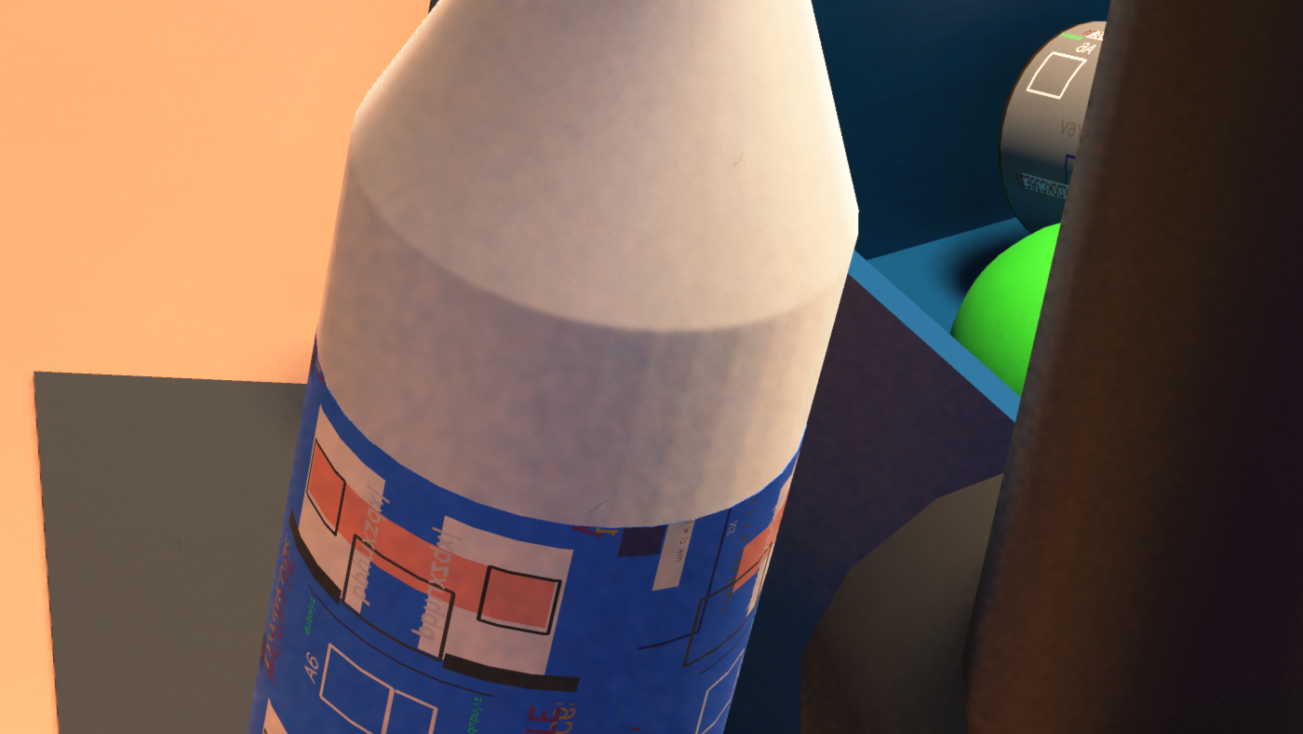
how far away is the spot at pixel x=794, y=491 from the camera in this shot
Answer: 69.2 cm
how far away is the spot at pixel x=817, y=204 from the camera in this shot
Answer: 53.7 cm
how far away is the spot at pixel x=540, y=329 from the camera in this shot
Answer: 52.5 cm
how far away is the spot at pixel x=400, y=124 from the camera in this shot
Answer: 53.5 cm
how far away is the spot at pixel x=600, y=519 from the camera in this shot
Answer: 54.5 cm
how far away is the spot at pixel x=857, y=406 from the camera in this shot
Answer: 67.2 cm
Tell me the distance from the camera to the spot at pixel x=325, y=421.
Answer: 56.2 cm
